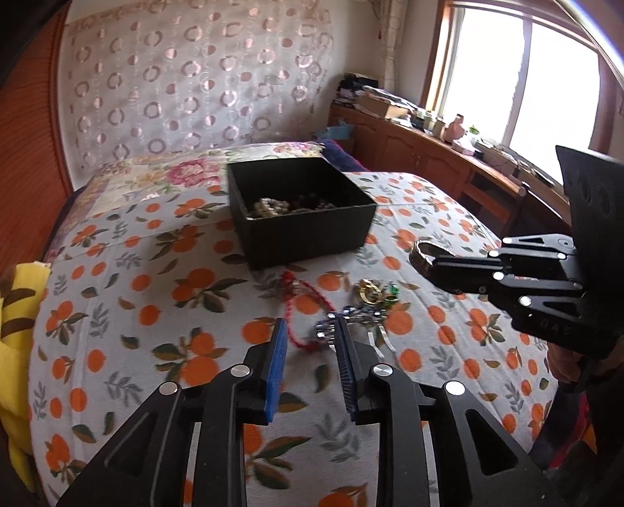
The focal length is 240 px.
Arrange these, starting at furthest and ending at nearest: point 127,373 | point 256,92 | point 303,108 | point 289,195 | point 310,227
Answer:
point 303,108 → point 256,92 → point 289,195 → point 310,227 → point 127,373

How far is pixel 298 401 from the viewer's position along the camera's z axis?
5.53 inches

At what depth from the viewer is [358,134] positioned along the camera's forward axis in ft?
5.815

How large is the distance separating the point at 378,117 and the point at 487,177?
97.8cm

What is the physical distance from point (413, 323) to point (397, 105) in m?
1.824

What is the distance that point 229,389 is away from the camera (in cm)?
6.5

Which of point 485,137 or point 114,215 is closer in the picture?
point 114,215

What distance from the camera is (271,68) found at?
1.477 metres

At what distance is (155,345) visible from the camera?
0.487ft

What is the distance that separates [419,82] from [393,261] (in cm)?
212.4

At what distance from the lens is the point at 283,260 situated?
8.74 inches

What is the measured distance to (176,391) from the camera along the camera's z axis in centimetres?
6.2

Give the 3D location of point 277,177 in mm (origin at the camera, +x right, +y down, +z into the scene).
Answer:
(-44, -111, 287)

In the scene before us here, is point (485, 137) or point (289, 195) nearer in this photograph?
point (289, 195)

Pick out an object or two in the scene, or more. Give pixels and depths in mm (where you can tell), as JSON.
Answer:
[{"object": "gold ring", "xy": [371, 293]}, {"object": "black box", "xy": [304, 210]}, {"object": "red cord", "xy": [307, 291]}, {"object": "silver chain", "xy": [325, 330]}, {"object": "bedspread", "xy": [116, 273], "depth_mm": 186}]

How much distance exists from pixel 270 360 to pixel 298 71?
2.278 meters

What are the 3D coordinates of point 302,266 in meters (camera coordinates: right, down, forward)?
(-0.009, 0.001, 0.230)

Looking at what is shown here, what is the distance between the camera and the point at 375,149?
166.8 cm
